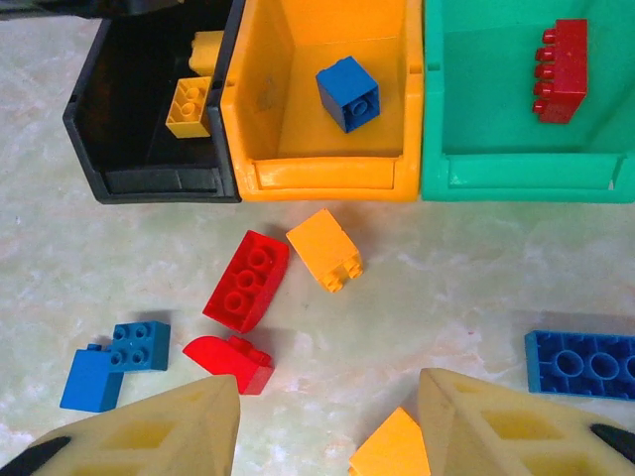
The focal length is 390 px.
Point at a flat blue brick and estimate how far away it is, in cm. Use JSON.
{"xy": [580, 366], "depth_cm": 19.9}
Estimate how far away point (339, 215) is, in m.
0.282
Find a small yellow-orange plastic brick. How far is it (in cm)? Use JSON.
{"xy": [392, 451], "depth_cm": 19.3}
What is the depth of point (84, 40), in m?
0.423
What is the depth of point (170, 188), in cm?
28.1
